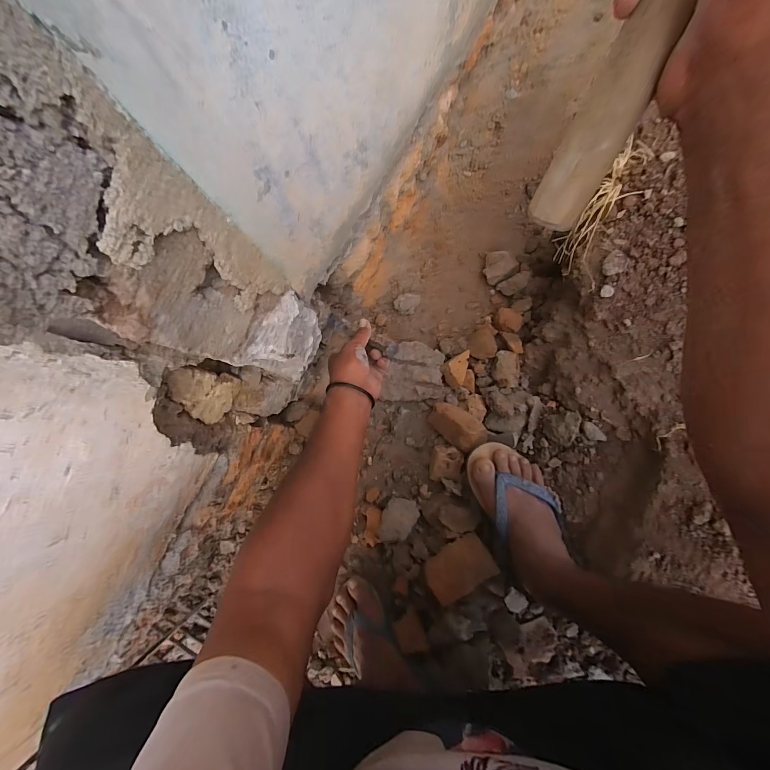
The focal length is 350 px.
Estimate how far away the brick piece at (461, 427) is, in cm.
64.6
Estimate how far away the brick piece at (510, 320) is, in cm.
66.5
